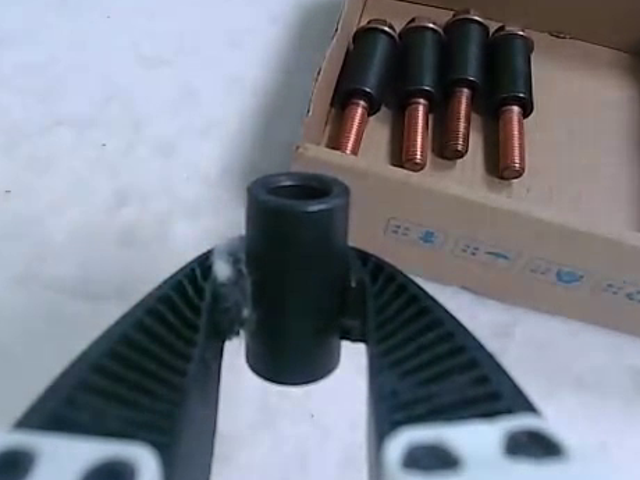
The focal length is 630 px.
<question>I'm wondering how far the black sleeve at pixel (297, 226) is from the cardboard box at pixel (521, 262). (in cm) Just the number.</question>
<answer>9.6</answer>
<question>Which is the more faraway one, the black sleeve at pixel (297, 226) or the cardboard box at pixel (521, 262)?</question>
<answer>cardboard box</answer>
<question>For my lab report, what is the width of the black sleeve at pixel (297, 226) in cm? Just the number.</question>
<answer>2.0</answer>
